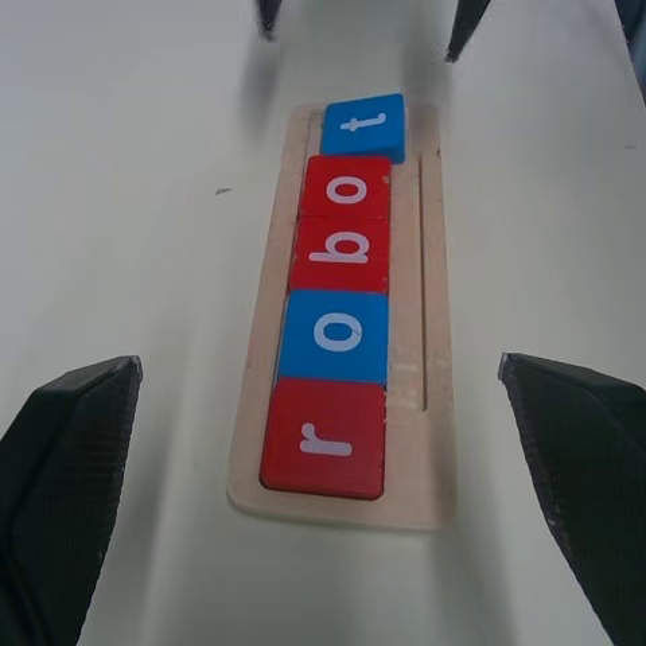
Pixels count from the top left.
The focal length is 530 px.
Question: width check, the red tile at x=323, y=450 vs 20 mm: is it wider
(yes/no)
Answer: yes

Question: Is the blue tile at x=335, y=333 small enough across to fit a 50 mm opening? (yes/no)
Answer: yes

